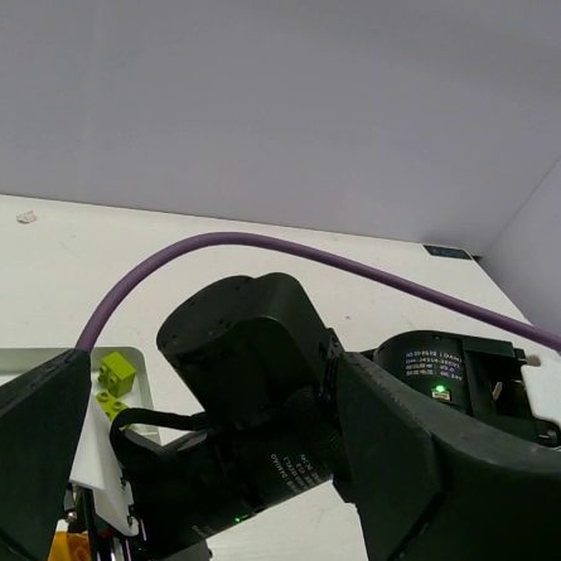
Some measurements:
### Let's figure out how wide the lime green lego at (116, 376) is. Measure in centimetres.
4.1 cm

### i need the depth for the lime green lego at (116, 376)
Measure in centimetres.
48.8 cm

